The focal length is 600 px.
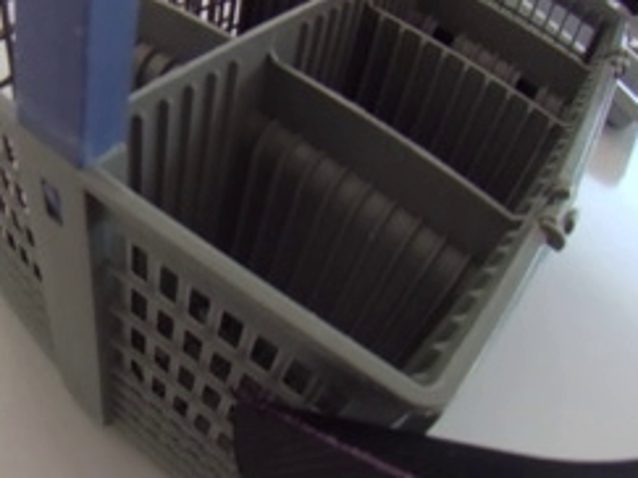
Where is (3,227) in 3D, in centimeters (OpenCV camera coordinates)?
(-8.0, -0.3, 13.7)

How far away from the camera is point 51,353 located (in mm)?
185

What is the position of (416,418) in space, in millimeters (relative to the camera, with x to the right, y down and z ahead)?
(15, 25, 83)

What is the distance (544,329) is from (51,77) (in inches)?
9.36

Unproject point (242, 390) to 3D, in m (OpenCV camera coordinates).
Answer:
(-0.013, 0.027, 0.106)

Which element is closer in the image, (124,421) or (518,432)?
(124,421)

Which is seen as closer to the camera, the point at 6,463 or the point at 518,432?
the point at 6,463

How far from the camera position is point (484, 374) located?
235 millimetres

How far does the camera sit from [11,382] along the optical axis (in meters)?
0.18

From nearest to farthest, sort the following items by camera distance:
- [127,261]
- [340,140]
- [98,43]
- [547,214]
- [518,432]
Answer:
1. [98,43]
2. [127,261]
3. [547,214]
4. [340,140]
5. [518,432]

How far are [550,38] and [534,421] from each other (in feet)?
0.52

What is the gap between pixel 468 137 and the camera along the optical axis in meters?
0.17

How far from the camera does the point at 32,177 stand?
0.10 meters

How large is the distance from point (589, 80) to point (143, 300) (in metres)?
0.16

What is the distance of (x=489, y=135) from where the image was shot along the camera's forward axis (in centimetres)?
16.5

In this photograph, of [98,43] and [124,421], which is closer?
[98,43]

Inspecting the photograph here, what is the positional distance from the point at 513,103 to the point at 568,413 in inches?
5.57

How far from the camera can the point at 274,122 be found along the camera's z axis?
0.507 ft

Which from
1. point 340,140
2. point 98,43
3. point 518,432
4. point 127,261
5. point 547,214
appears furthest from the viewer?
point 518,432

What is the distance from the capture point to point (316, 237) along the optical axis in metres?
0.16

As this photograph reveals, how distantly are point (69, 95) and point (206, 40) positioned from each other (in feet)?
0.24

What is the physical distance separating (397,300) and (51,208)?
8.6cm

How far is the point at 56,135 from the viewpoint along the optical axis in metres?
0.09
